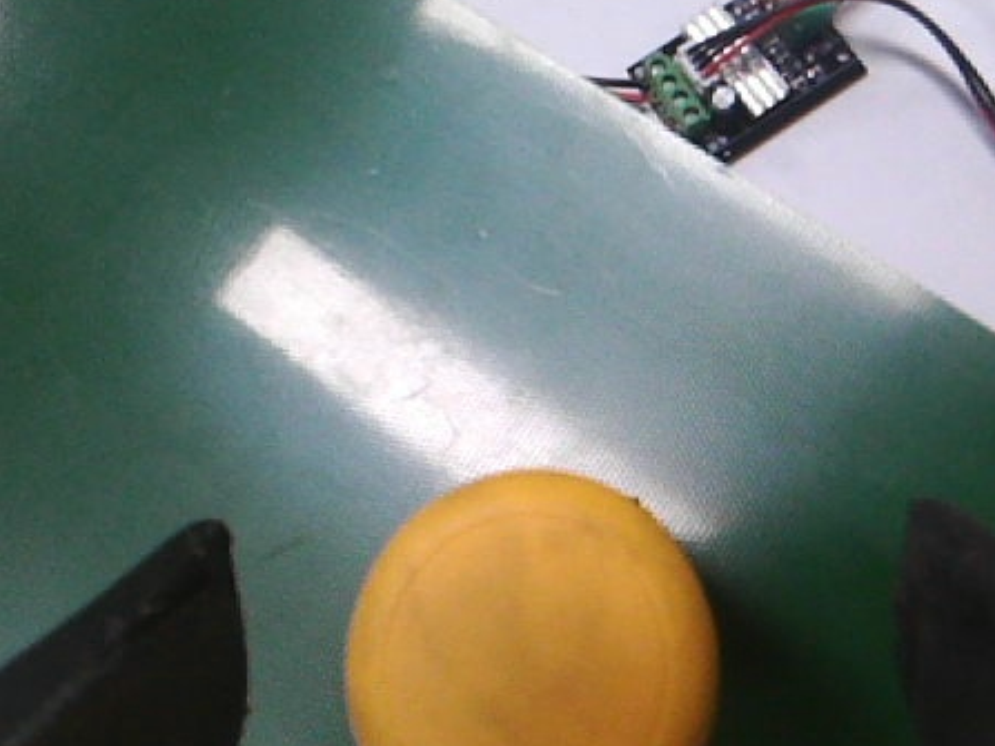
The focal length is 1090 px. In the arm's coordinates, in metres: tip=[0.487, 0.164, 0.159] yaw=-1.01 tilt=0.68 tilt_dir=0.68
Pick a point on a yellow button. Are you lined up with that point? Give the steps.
Yellow button: at (530, 651)
Where the gripper would land if lowered straight down: (595, 601)
Offset right in the picture ~ -0.007 m
Offset up in the picture ~ -0.005 m
Picture right, in the arm's axes = (cos(yaw), sin(yaw)) = (cos(-1.01), sin(-1.01)) = (0.532, -0.847)
Picture up, in the arm's axes = (-sin(yaw), cos(yaw)) = (0.847, 0.532)
Move = offset right * picture right + offset up * picture up = -0.007 * (0.532, -0.847) + (-0.005) * (0.847, 0.532) = (-0.008, 0.003) m
New position = tip + move = (0.487, 0.164) + (-0.008, 0.003) = (0.479, 0.167) m
Distance to move = sqrt((-0.008)**2 + 0.003**2) = 0.009 m
Lined up (within 0.02 m)? 0.009 < 0.02, so yes
